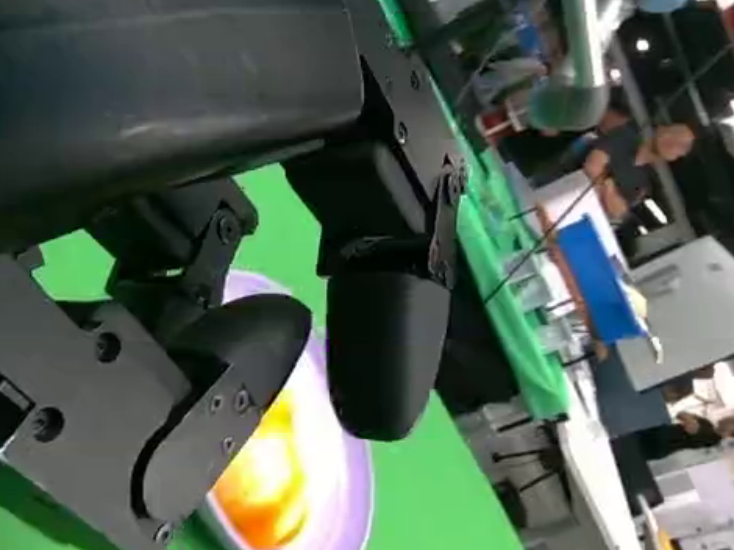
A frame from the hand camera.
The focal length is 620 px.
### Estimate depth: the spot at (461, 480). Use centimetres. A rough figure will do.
About 70 cm.

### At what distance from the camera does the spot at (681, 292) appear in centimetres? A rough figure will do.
About 158 cm.

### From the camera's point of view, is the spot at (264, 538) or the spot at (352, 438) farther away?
The spot at (352, 438).

